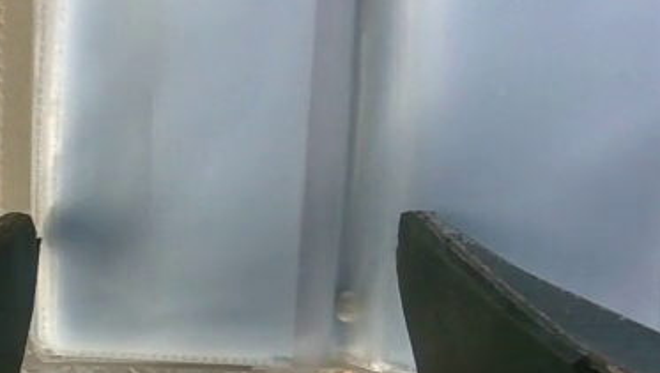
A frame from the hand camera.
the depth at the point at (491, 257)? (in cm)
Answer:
12.0
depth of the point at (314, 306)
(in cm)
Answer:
15.7
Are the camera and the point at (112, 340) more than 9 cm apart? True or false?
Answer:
true
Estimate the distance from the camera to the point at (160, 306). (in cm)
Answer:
15.2
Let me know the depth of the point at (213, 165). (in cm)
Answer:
14.8
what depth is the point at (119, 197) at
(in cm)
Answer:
14.8
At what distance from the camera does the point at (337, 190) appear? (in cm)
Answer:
15.5
